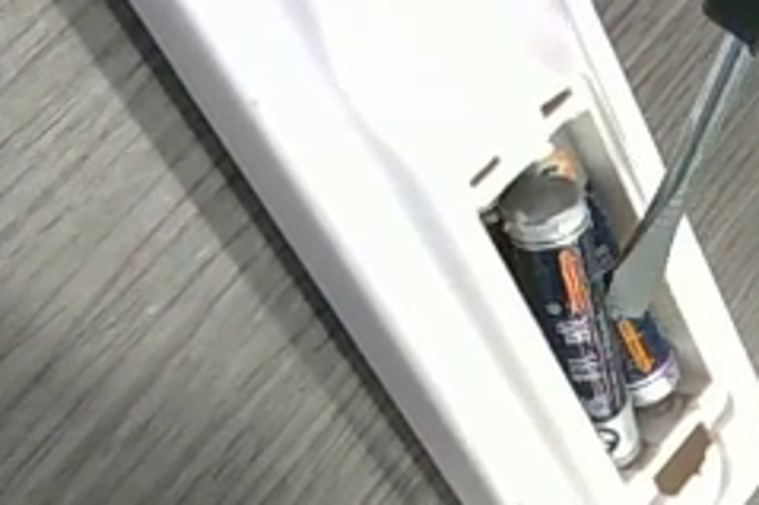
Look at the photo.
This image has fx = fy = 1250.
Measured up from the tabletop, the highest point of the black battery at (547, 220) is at 2.2 centimetres.
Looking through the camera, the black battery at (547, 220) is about 14.8 centimetres away.
